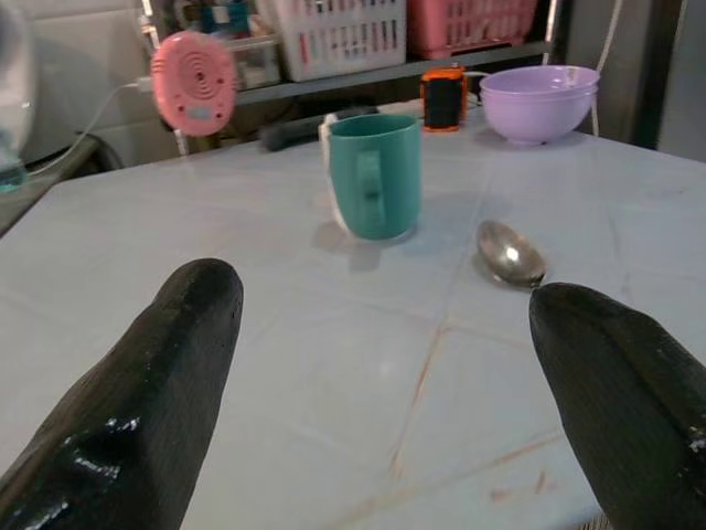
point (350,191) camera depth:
35.1 centimeters
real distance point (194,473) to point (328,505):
12.9 centimeters
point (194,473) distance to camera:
7.5 centimeters
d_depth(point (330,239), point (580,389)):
32.6 centimeters
